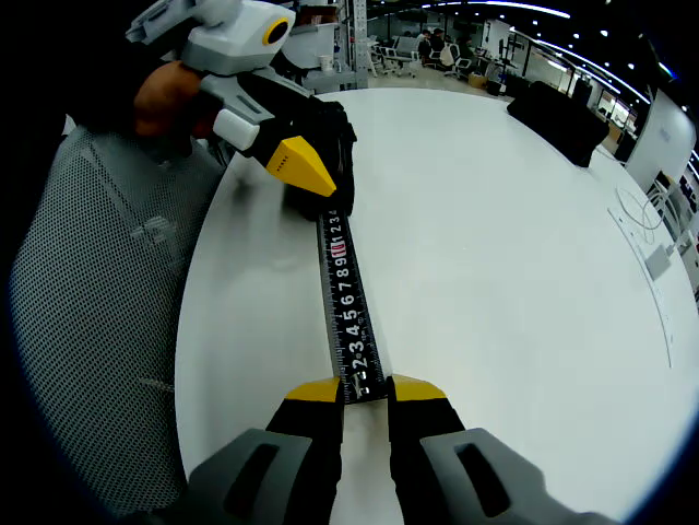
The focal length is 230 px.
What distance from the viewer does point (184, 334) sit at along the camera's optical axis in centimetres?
14.2

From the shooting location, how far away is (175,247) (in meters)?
0.185

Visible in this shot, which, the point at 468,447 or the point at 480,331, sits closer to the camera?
the point at 468,447

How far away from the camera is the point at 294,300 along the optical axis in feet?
0.506

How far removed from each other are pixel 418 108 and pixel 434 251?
1.058 ft

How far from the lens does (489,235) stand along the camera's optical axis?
17.6 centimetres

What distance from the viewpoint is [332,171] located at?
158mm

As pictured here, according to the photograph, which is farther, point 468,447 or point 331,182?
point 331,182

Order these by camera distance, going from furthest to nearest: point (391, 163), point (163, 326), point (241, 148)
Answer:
point (391, 163) → point (163, 326) → point (241, 148)

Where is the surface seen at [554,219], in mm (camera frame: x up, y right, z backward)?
(56, 219, -186)

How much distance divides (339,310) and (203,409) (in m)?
0.122

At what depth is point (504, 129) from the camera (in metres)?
0.307

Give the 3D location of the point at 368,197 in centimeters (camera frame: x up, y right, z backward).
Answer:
(6.5, 0.9, -20.5)

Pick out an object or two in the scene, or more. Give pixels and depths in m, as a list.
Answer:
- case (329, 136): 0.146 m
- blade (347, 301): 0.138 m

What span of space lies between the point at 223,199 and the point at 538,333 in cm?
32.7

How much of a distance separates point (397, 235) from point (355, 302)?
7.0 centimetres

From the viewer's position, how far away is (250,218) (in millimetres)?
201

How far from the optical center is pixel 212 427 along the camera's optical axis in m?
0.106
